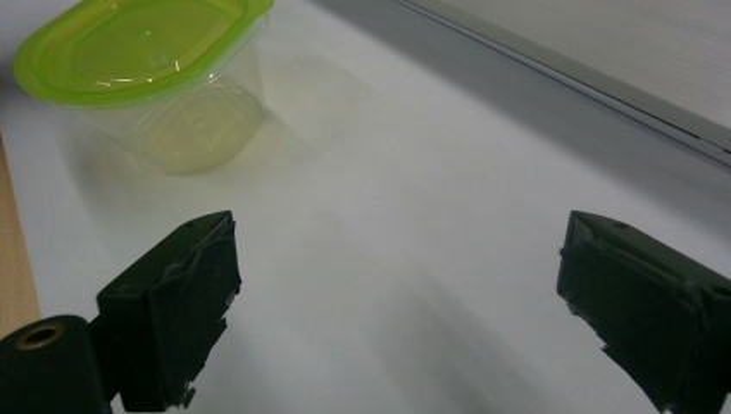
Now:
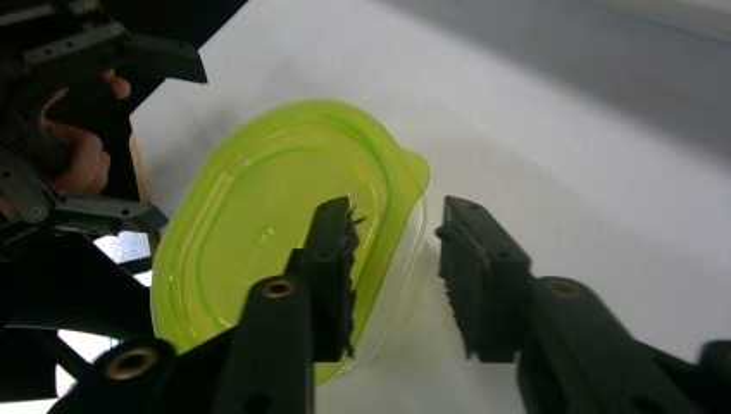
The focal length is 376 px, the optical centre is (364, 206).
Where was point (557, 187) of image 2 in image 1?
[361, 83]
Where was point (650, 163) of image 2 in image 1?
[413, 76]
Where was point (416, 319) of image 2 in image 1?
[250, 151]
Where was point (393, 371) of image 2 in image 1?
[226, 181]
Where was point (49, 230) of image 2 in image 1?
moved
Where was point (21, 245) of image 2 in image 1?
moved
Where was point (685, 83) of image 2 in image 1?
[437, 43]
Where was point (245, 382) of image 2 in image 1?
on the gripper
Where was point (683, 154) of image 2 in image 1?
[429, 73]
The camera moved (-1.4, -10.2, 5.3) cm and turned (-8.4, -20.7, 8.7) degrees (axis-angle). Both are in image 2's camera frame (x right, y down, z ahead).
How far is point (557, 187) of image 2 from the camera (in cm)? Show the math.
Same point in image 1: (361, 83)
Lens distortion: small
With the camera's turn undone = (361, 83) rotated by (8.4, 20.7, -8.7) degrees = (480, 0)
Disparity in y = 0 - 187 = -187 px
Pixels from centre = 0 - 206 = -206 px
Depth = (focal length · move down - pixels from centre · move ahead) / disparity = (376 · (-10.2) - (-206) · 5.3) / (-187) = (-3835.2 - (-1091.8)) / (-187) = -2743.4 / (-187) = 14.7 cm
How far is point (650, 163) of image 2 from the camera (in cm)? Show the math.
Same point in image 1: (413, 76)
Lens distortion: small
With the camera's turn undone = (413, 76) rotated by (8.4, 20.7, -8.7) degrees = (544, -29)
Disparity in y = -29 - 163 = -192 px
Pixels from centre = -29 - 206 = -235 px
Depth = (focal length · move down - pixels from centre · move ahead) / disparity = (376 · (-10.2) - (-235) · 5.3) / (-192) = (-3835.2 - (-1245.5)) / (-192) = -2589.7 / (-192) = 13.5 cm
